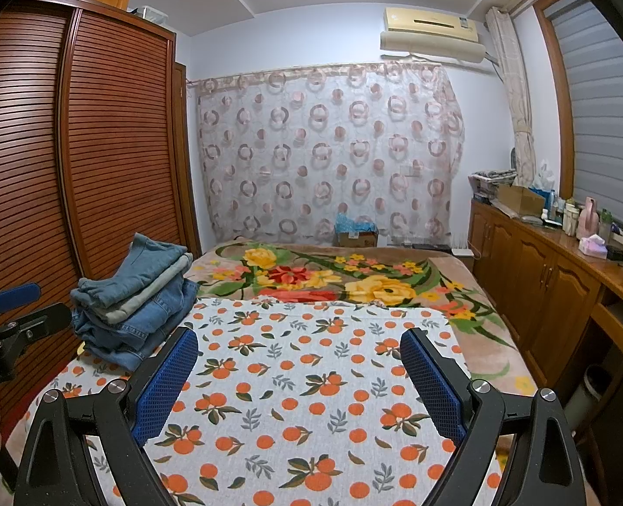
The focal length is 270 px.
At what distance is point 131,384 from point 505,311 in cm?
189.1

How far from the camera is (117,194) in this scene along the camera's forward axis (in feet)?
2.986

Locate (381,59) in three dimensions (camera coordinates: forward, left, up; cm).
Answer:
(170.5, -58.0, 154.5)

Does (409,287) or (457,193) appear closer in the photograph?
(409,287)

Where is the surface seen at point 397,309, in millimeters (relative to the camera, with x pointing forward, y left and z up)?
(501, -168, -109)

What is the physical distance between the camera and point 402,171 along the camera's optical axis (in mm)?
1980

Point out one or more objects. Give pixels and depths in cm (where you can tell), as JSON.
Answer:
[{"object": "air conditioner", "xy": [431, 32]}, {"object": "cardboard box", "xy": [356, 235], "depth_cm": 198.2}, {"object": "floral blanket", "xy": [344, 282], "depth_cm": 120.6}]

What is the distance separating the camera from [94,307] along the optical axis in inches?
12.60

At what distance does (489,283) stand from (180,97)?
2848 mm

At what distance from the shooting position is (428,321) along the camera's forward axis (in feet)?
1.494

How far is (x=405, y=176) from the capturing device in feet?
6.521

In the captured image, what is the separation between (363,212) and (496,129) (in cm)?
141.6

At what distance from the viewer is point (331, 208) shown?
7.172ft

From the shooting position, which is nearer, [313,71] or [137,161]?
[137,161]

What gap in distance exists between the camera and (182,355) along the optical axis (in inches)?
3.85

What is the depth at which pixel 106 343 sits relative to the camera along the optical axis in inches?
13.18

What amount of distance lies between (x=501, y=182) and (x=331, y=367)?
193.3 cm
